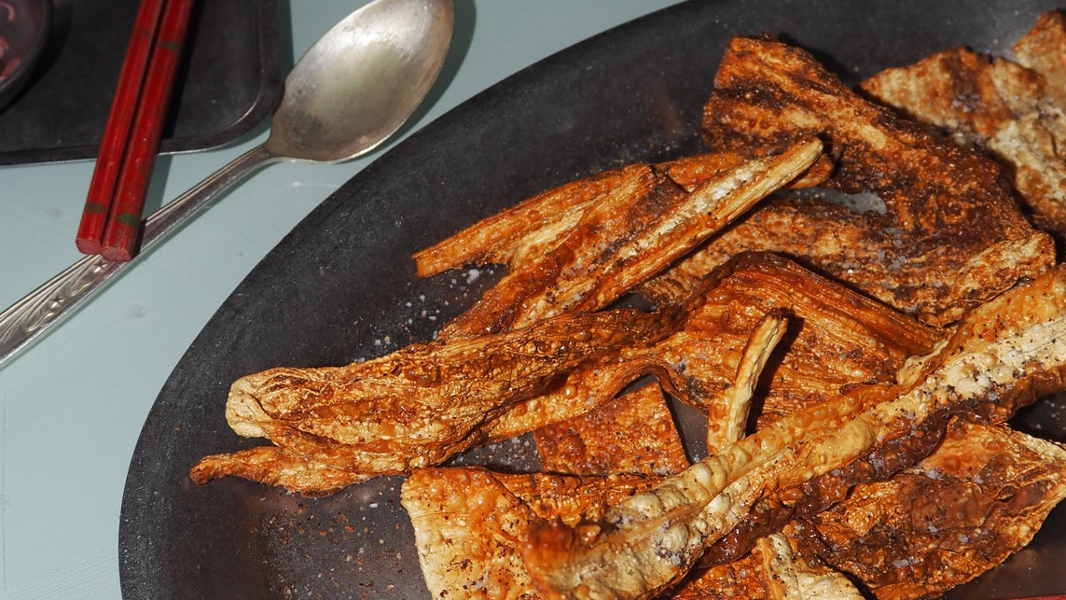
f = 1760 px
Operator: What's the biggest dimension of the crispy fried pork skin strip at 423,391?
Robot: 0.104 metres
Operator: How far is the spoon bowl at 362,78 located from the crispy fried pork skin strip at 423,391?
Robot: 0.104 metres
